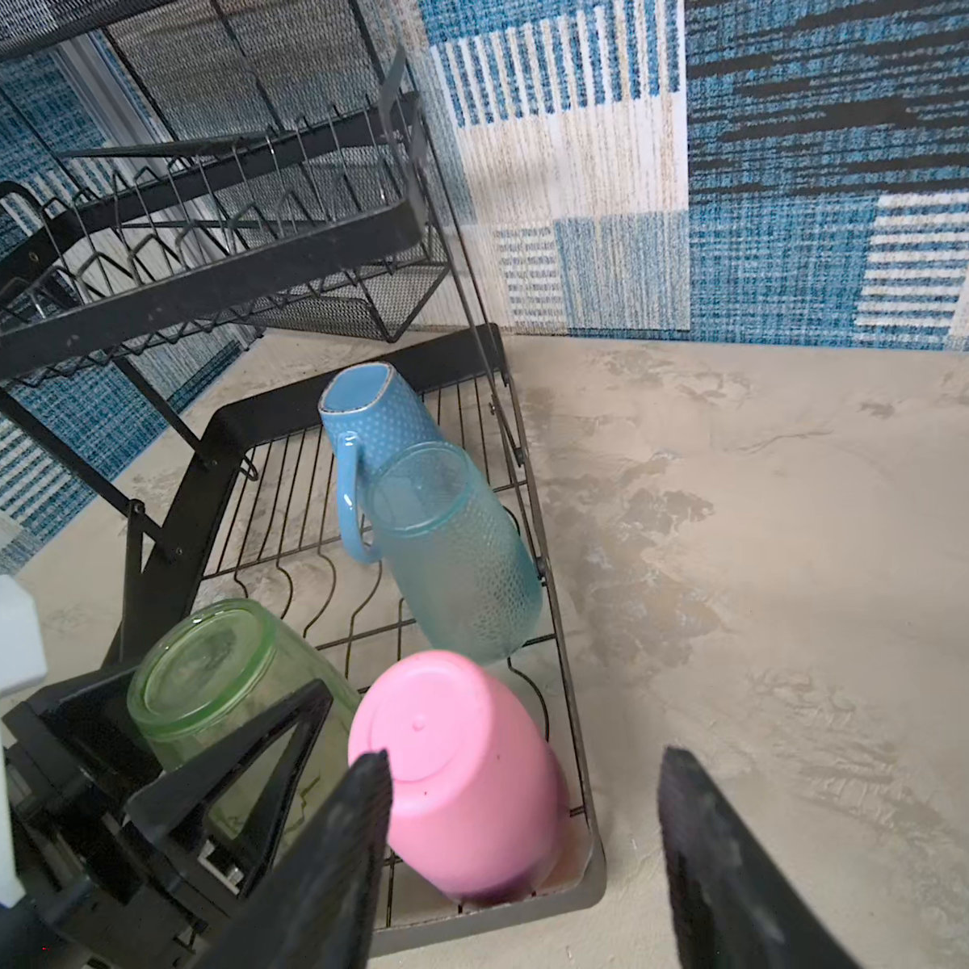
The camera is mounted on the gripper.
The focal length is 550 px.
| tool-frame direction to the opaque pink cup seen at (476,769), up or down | down |
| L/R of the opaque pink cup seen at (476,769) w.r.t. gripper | left |
